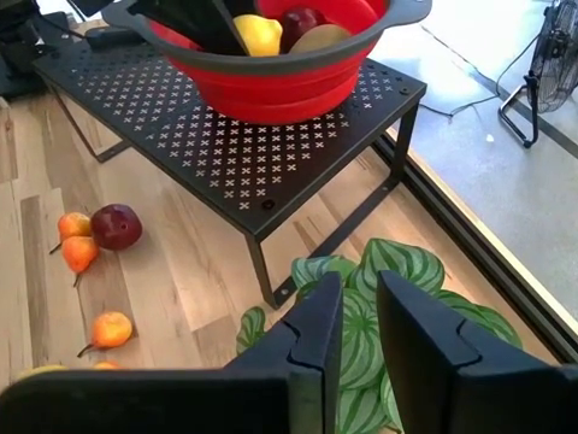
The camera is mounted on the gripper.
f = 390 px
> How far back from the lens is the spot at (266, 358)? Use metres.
about 0.061 m
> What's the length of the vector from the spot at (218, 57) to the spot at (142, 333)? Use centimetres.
about 25.8 cm
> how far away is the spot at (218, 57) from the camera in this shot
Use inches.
about 9.5 in
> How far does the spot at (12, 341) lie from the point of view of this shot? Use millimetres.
about 378 mm
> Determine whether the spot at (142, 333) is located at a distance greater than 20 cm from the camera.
yes
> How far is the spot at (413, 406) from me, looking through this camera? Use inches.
about 2.9 in
